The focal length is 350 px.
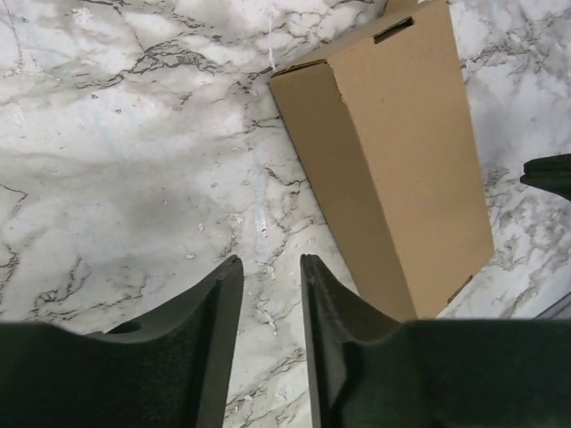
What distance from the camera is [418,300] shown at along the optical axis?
0.219 metres

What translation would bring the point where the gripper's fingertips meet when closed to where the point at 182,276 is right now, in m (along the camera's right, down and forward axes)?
(-0.051, 0.013, 0.041)

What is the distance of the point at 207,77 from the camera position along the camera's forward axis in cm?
18.0

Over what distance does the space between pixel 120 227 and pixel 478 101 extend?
311 millimetres

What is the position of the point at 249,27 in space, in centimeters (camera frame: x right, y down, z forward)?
(-2.1, -10.4, 18.8)

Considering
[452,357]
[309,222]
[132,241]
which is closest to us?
[452,357]

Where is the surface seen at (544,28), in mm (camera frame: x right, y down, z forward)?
(262, -194, 355)

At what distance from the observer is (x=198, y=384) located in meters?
0.071

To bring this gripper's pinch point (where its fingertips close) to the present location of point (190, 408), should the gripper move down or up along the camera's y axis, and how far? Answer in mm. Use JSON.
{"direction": "down", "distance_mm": 18}

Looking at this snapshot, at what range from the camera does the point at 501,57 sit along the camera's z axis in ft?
1.056

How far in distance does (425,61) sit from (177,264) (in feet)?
0.564

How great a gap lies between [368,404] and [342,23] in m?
0.230

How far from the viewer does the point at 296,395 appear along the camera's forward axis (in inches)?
9.89

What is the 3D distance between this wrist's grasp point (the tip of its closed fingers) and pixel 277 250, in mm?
73

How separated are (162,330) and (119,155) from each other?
12.0 centimetres

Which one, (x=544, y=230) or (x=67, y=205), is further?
(x=544, y=230)

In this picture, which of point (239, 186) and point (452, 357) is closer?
point (452, 357)

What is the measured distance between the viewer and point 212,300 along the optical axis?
0.094 m

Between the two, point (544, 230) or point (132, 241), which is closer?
point (132, 241)

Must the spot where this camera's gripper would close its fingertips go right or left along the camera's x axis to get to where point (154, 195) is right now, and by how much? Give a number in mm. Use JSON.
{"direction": "left", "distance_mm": 60}

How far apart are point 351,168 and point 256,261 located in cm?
8.0

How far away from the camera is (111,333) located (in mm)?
74

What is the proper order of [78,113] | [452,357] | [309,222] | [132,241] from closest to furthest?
[452,357] → [78,113] → [132,241] → [309,222]

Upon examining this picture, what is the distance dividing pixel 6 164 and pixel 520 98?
0.421 meters

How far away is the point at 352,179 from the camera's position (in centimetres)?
19.1

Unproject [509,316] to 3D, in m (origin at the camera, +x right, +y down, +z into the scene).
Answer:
(0.269, 0.118, 0.421)

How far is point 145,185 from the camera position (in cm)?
17.3
